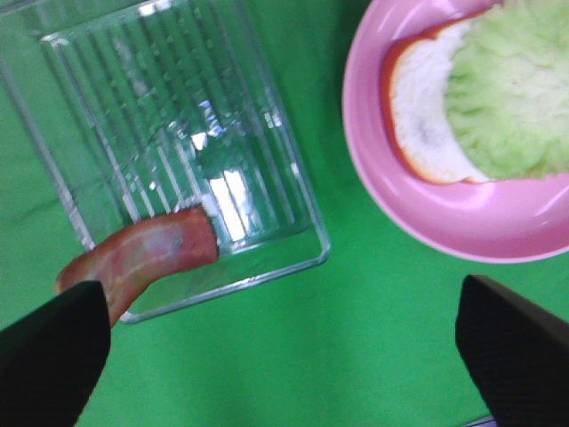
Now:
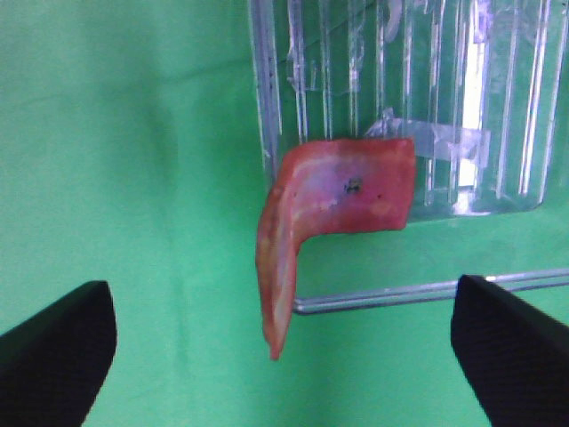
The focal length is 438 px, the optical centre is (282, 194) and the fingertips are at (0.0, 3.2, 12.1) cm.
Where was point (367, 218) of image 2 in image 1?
[192, 259]
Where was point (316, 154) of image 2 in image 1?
[145, 228]
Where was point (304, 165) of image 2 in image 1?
[136, 236]
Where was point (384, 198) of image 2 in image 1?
[197, 245]
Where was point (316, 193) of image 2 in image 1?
[152, 251]
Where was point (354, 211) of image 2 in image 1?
[184, 257]
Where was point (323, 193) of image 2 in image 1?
[158, 250]
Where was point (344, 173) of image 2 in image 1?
[169, 235]
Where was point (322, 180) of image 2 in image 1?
[155, 242]
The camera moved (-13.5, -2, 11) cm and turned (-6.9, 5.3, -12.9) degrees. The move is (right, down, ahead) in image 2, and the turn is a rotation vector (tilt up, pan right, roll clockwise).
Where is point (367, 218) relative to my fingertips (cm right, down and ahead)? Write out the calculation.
Same point in image 1: (192, 259)
Lens distortion: small
With the camera's turn undone = (192, 259) rotated by (6.9, -5.3, 12.9) degrees = (143, 181)
Shift in x = 143 − 367 = -224 px
Pixels from centre = 143 − 282 = -139 px
Depth = (focal length × move right − pixels from centre × move ahead) / shift = (438 × (-13.5) − (-139) × 11) / (-224) = (-5913 − (-1529)) / (-224) = -4384 / (-224) = 19.6 cm
Right of the camera = (x − centre x) × depth / focal length = (367 − 282) × 19.6 / 438 = 3.8 cm
Down from the camera = (y − centre y) × depth / focal length = (218 − 194) × 19.6 / 438 = 1.1 cm
Offset = (right, down, depth) − fingertips = (3.8, 1.1, 19.6) − (0.0, 3.2, 12.1) = (3.8, -2.1, 7.5) cm
Between the fingers? no
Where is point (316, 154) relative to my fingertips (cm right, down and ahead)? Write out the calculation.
Same point in image 1: (145, 228)
Lens distortion: small
With the camera's turn undone = (145, 228) rotated by (6.9, -5.3, 12.9) degrees = (101, 139)
Shift in x = 101 − 316 = -215 px
Pixels from centre = 101 − 282 = -181 px
Depth = (focal length × move right − pixels from centre × move ahead) / shift = (438 × (-13.5) − (-181) × 11) / (-215) = (-5913 − (-1991)) / (-215) = -3922 / (-215) = 18.2 cm
Right of the camera = (x − centre x) × depth / focal length = (316 − 282) × 18.2 / 438 = 1.4 cm
Down from the camera = (y − centre y) × depth / focal length = (154 − 194) × 18.2 / 438 = -1.7 cm
Offset = (right, down, depth) − fingertips = (1.4, -1.7, 18.2) − (0.0, 3.2, 12.1) = (1.4, -4.9, 6.1) cm
Between the fingers? no
